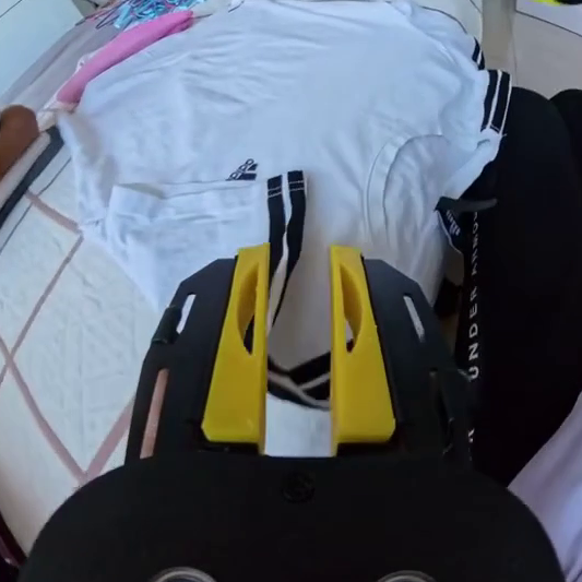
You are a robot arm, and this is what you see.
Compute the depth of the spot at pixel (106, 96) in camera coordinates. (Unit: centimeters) 45.1 cm.
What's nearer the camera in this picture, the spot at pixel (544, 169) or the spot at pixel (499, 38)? The spot at pixel (544, 169).
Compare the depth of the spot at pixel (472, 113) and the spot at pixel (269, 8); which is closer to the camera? The spot at pixel (472, 113).
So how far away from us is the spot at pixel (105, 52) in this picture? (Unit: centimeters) 52.8 cm.
